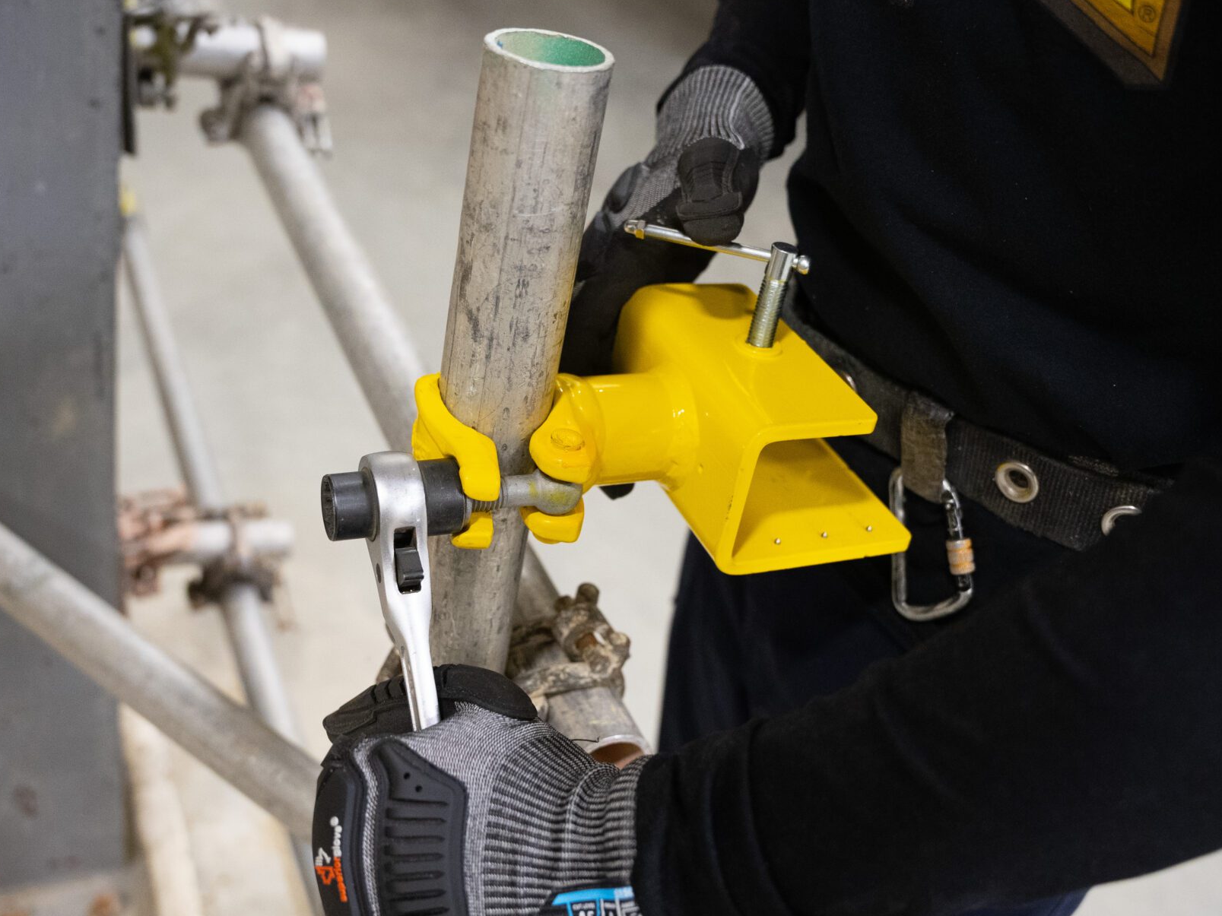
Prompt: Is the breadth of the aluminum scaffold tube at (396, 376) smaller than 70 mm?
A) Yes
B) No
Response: A) Yes

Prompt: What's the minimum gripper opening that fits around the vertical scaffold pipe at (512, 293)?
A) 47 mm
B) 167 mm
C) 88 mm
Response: A) 47 mm

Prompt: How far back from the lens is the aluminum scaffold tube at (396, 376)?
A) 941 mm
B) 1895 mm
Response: A) 941 mm

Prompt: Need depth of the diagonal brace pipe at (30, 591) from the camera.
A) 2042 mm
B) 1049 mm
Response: B) 1049 mm

